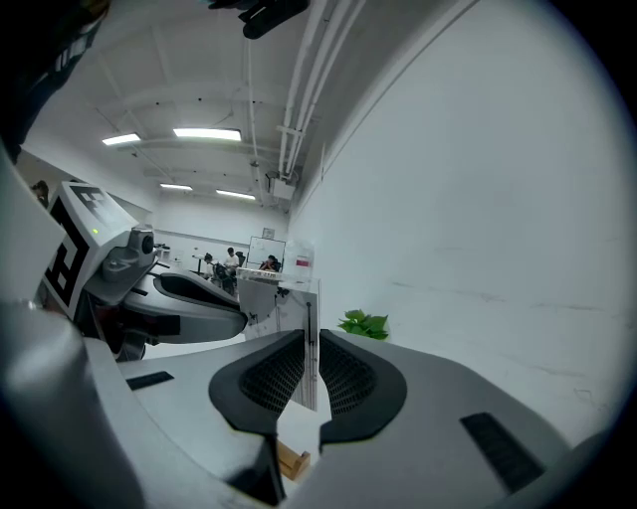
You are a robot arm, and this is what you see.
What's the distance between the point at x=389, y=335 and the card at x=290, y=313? 18.4 inches
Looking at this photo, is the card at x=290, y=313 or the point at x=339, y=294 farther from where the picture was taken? The point at x=339, y=294 sits farther back.
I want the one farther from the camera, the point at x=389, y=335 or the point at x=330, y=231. The point at x=330, y=231.
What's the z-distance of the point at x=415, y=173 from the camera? 16.8 inches, roughly.
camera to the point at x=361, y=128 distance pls The depth is 33.5 inches.
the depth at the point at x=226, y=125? About 76.8 inches.
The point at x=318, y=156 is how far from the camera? 78.5 inches or so.
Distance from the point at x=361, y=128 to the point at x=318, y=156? Roughly 51.6 inches.
